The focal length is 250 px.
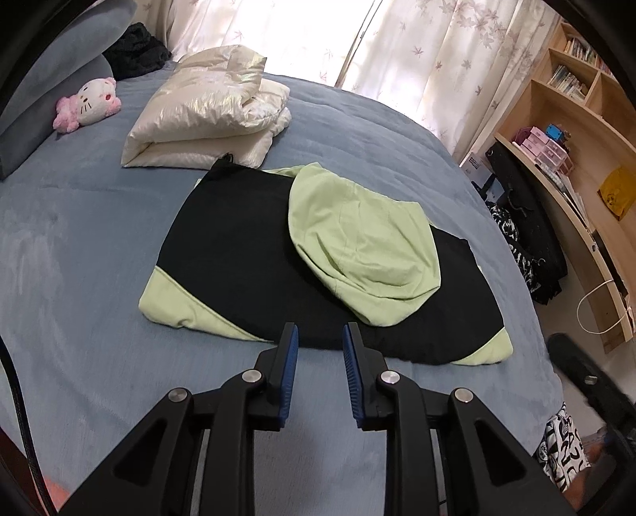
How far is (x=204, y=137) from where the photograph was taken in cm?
31.8

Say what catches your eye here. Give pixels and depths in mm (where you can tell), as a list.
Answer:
- folded cream puffer jacket (207, 119): 288 mm
- pink plush toy (88, 103)

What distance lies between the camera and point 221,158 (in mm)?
341

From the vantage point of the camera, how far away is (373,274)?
0.297m

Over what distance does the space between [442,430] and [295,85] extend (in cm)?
111.5

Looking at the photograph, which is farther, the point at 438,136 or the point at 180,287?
the point at 438,136

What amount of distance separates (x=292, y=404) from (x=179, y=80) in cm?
54.3

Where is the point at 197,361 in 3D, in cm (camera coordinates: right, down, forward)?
(-11.5, 8.9, 20.4)

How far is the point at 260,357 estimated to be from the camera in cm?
9.0

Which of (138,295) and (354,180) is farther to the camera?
(354,180)

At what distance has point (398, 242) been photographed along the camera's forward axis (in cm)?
38.4

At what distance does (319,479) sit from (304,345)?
0.144m

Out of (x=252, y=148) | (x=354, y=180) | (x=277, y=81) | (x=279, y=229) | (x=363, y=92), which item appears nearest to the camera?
(x=279, y=229)

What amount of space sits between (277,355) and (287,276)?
19.3 cm

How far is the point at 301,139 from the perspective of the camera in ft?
1.728

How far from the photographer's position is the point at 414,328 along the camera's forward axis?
11.60 inches

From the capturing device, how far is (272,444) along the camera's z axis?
0.178 m

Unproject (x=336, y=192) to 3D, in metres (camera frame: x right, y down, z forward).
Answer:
(0.032, -0.125, 0.385)
